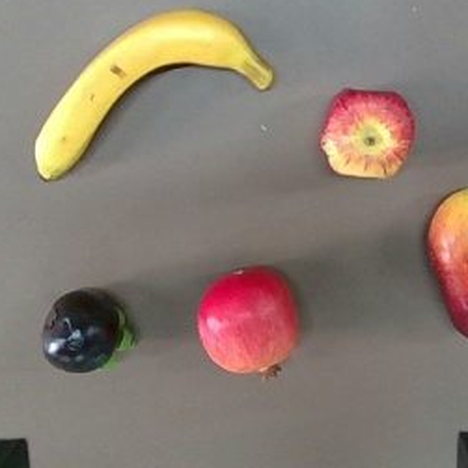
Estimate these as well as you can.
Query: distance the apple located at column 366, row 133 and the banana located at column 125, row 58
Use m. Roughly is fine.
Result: 0.18
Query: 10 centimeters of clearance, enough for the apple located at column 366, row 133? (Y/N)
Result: Y
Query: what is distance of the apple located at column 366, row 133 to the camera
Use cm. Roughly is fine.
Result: 50
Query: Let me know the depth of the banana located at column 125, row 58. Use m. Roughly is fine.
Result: 0.51
